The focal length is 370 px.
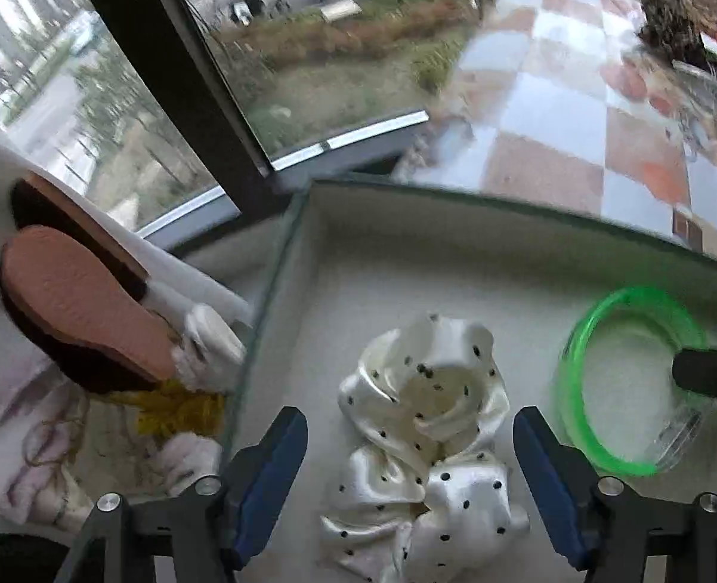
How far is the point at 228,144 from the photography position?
1.779 ft

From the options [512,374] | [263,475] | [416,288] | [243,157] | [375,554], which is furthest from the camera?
[243,157]

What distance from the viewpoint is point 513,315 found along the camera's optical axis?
0.14 metres

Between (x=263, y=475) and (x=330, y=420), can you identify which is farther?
(x=330, y=420)

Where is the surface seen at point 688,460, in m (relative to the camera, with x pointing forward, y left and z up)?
(0.101, -0.145, -0.074)

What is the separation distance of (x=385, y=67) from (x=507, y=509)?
1.71 m

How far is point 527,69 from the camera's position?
202 mm

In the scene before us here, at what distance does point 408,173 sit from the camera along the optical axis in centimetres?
19.2

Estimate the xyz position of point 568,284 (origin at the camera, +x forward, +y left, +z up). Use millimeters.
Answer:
(139, -89, 4)

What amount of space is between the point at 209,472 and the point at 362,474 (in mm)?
486

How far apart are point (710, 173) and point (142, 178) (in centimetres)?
206.4

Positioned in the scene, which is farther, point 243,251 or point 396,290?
point 243,251

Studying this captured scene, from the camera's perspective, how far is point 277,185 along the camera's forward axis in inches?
27.39

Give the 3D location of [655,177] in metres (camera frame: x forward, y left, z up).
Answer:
(0.157, -0.171, 0.072)

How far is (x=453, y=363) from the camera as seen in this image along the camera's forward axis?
0.09 metres

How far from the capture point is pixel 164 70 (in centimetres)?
38.1

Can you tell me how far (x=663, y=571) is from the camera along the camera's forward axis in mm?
84

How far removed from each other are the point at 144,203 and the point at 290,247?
5.828ft

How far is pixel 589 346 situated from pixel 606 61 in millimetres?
241

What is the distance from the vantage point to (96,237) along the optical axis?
1.118ft

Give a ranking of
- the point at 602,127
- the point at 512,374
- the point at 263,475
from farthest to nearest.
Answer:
the point at 602,127 → the point at 512,374 → the point at 263,475

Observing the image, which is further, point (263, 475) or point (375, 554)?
point (375, 554)

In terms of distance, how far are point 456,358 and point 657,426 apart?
0.11 metres
